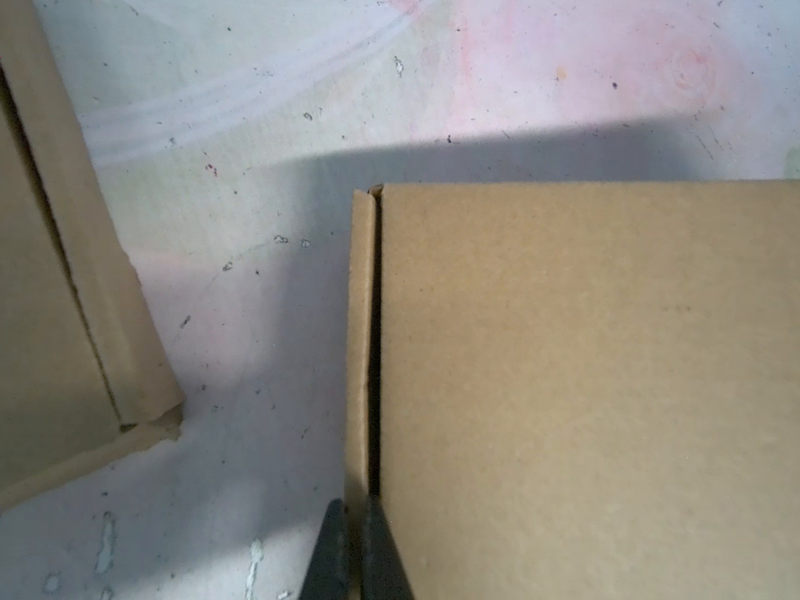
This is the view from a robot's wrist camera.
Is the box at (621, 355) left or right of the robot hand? Right
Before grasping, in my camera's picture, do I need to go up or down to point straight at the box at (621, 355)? Up
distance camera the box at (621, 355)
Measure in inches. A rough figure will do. 4 inches
